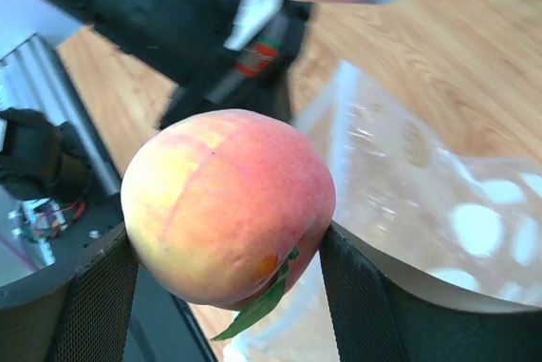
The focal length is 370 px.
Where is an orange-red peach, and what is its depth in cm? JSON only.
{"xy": [229, 189], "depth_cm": 10.2}
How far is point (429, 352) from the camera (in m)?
0.066
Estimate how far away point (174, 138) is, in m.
0.114
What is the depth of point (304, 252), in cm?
12.1
